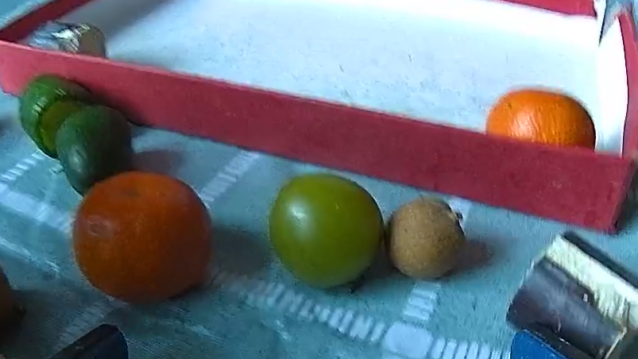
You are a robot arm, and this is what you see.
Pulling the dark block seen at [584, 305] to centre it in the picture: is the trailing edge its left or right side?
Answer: right
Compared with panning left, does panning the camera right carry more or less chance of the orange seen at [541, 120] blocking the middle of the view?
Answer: more
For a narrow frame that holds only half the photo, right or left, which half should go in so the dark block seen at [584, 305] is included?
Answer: right
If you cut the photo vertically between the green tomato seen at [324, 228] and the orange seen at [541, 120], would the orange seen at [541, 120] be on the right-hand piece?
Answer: yes
